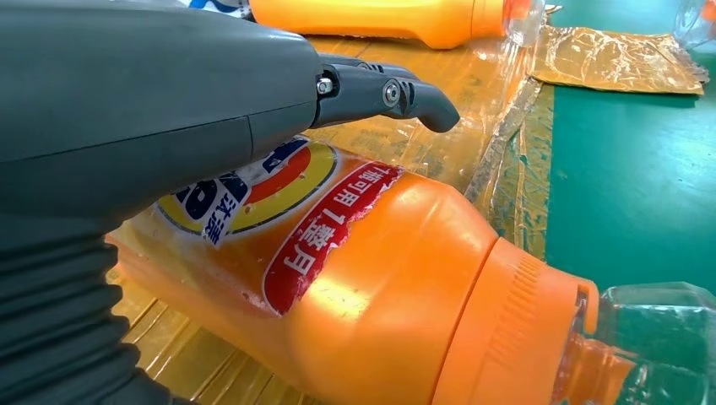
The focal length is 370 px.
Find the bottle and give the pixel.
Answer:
[380, 279]

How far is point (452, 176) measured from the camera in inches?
8.83
